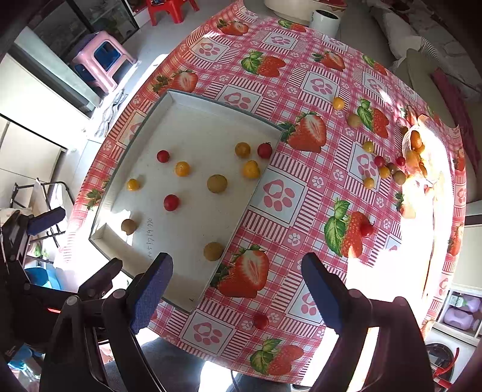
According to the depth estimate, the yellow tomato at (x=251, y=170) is 24 cm from the camera.
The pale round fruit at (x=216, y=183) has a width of 3 cm.
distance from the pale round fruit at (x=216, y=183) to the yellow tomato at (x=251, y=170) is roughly 5 cm
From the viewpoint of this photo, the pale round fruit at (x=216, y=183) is 24 cm away.
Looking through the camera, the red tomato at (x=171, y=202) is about 24 cm away.
